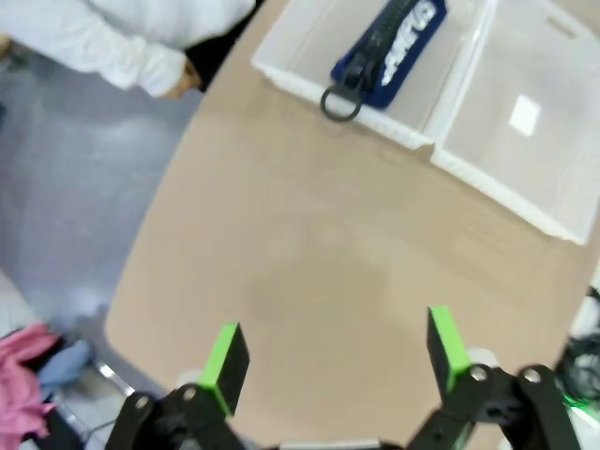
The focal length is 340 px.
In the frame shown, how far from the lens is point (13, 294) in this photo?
1.59m

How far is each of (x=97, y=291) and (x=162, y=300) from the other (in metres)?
1.35

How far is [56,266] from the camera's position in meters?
1.52

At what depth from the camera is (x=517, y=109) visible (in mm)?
367

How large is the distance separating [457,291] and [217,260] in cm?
29.9

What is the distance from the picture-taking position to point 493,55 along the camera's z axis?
370 mm

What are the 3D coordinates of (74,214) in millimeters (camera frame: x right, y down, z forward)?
(-1189, -84, 1502)

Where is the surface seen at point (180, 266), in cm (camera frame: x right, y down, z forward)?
(-15.9, 4.8, 42.4)

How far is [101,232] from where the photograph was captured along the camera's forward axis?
147.2 cm

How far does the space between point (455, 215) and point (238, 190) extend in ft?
0.88

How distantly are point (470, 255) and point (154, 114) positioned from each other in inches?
59.21

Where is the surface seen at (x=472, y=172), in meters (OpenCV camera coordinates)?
(0.176, -0.059, 0.318)

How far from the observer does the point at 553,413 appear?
0.07 meters

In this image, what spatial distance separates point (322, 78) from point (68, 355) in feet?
5.50

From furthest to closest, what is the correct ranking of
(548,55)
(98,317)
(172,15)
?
(98,317)
(172,15)
(548,55)

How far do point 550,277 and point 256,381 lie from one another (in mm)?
411

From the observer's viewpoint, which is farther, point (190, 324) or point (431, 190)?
point (190, 324)

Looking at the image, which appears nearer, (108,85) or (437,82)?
(437,82)

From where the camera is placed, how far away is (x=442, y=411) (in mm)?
78

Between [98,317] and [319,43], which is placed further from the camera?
[98,317]

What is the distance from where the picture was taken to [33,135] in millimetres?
1573

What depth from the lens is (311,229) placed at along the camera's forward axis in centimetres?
40.3

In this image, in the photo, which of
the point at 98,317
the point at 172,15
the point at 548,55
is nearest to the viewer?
the point at 548,55
